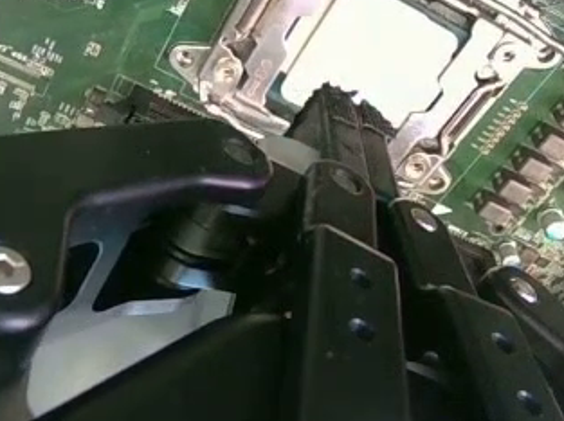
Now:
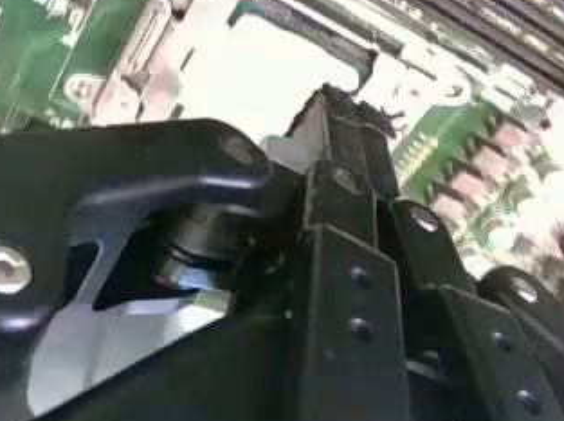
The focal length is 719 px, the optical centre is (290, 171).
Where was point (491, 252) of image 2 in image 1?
out of view
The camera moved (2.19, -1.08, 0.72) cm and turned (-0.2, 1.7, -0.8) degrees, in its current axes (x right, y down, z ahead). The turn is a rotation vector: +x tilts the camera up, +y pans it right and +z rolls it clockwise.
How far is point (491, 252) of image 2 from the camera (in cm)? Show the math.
Match in image 1: out of view, so can't triangulate
Depth by eye ≈ 22.9 cm
